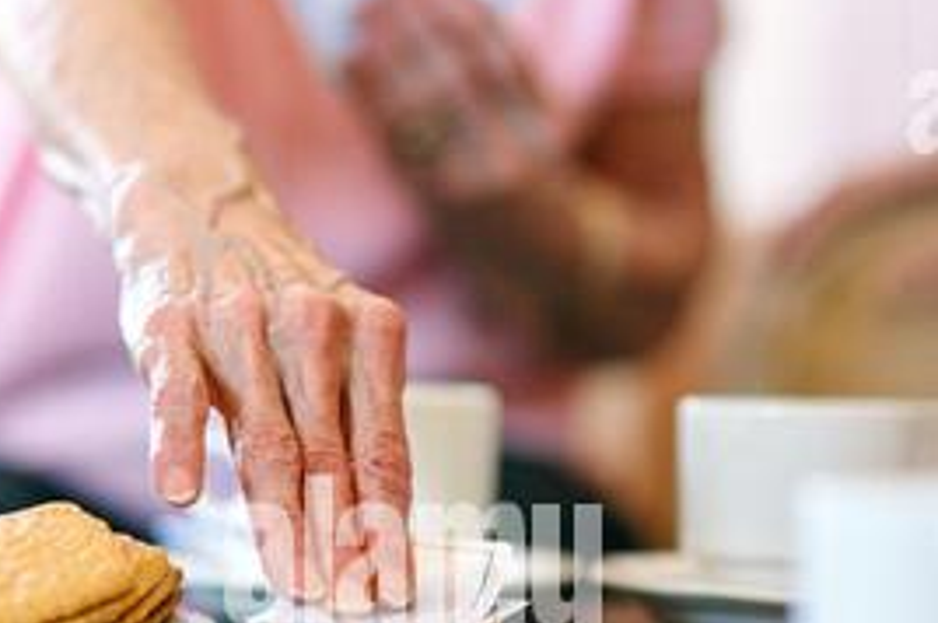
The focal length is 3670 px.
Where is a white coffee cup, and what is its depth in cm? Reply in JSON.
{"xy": [453, 456], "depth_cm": 111.0}
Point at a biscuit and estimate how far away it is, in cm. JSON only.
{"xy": [22, 575], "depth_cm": 83.9}
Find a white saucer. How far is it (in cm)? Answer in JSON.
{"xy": [701, 600], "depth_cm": 96.7}
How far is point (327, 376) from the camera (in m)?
0.895
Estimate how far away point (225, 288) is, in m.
0.918
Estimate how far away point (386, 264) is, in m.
1.568
